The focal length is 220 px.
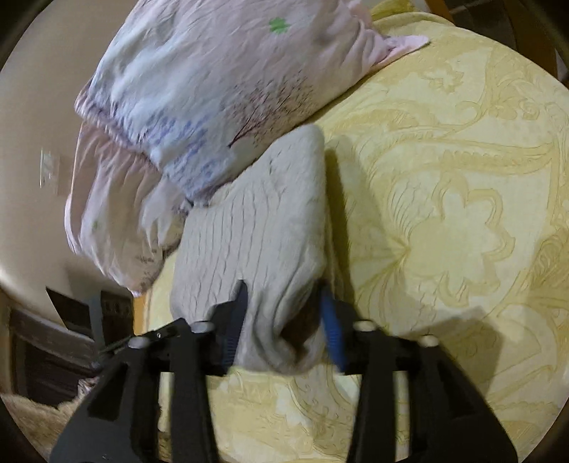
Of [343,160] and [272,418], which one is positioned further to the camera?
[343,160]

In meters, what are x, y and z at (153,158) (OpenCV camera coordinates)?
(-0.223, -0.125, 0.310)

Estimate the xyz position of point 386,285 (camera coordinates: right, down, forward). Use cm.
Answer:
(7.2, 3.7, 13.9)

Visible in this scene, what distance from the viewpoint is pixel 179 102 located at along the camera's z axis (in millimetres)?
234

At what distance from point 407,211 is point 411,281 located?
0.173ft

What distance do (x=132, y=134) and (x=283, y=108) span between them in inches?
10.52

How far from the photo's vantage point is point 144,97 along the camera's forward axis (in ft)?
0.763

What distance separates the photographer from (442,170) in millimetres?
131

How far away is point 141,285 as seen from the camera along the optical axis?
0.577 metres

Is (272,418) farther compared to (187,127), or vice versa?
(187,127)

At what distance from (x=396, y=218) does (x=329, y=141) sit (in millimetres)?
130

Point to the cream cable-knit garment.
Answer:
(260, 232)

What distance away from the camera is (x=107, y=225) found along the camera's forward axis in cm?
37.5

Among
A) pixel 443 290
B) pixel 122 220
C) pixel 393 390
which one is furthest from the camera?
pixel 122 220

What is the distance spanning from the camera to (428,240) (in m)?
0.127

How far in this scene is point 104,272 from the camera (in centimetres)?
50.6

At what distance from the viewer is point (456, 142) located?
0.126 metres

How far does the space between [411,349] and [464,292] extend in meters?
0.071
